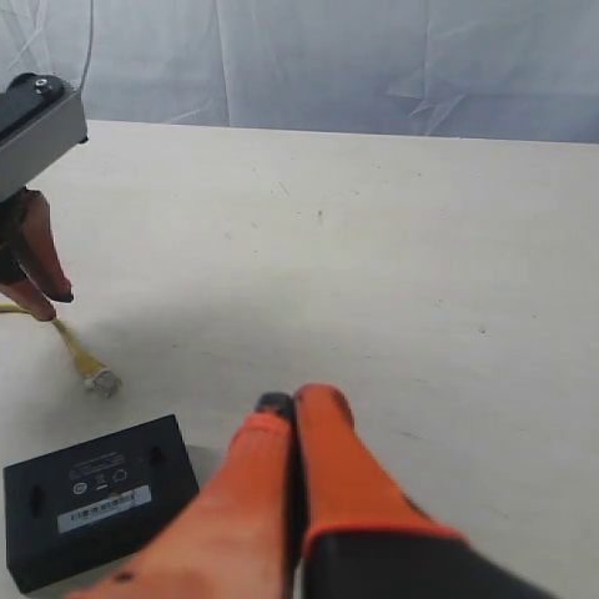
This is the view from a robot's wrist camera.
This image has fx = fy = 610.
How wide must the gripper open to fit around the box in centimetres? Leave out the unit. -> 5.9
